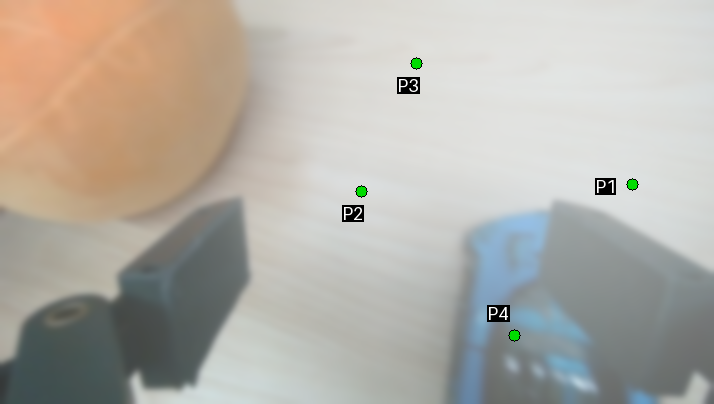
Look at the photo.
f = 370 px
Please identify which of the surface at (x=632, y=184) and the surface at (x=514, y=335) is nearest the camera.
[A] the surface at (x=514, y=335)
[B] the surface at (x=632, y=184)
A
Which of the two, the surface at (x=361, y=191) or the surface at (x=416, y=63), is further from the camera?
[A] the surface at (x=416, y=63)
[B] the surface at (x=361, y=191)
A
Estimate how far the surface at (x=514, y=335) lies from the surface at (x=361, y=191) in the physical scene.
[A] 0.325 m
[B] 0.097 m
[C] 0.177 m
B
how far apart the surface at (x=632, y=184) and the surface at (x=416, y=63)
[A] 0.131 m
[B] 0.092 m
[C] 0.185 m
A
